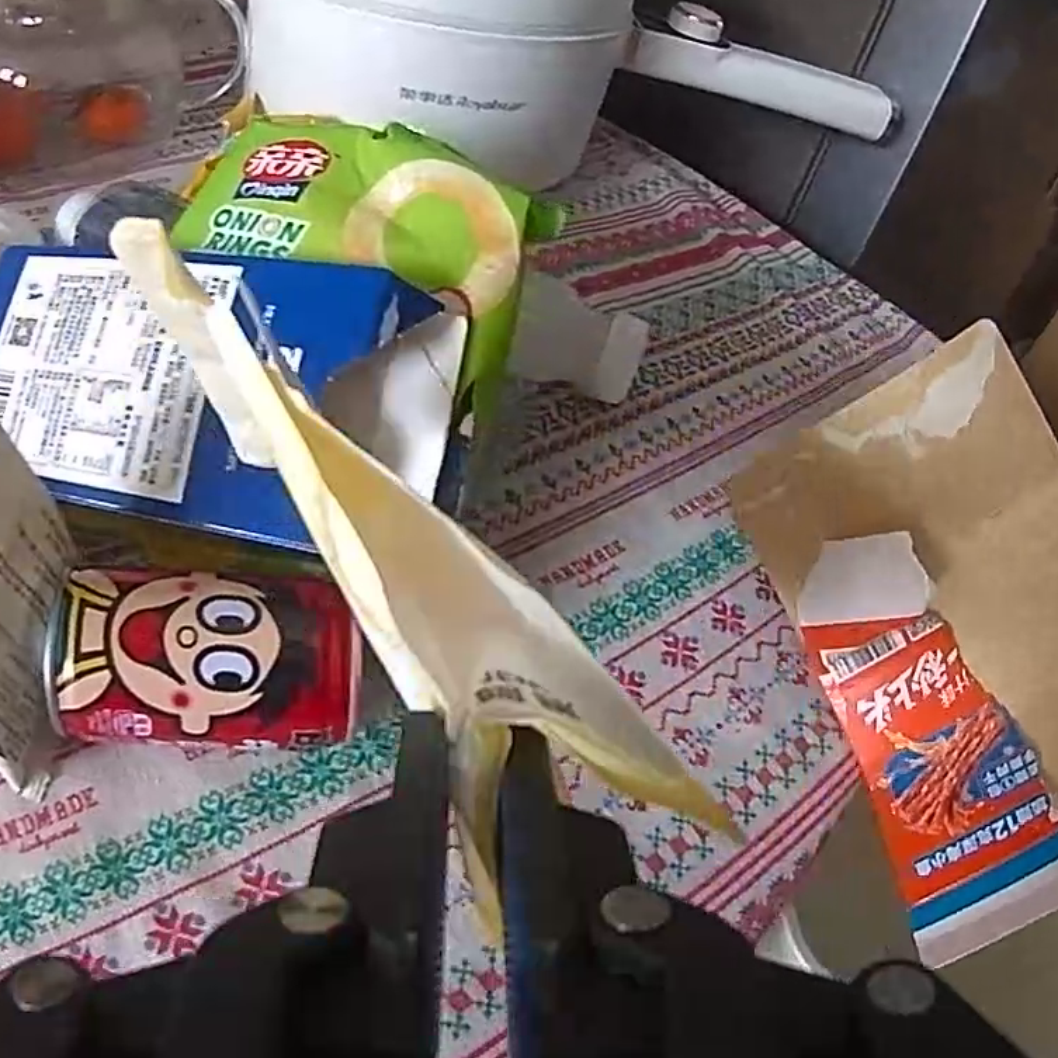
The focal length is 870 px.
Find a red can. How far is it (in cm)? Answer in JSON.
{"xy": [183, 659], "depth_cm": 21.7}
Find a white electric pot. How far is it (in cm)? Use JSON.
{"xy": [455, 0], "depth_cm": 35.4}
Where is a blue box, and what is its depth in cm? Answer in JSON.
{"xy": [89, 387], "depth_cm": 26.5}
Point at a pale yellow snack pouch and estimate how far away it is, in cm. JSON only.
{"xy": [472, 647], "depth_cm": 14.0}
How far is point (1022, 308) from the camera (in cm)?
104.7
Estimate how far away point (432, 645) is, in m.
0.135
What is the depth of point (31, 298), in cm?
27.5
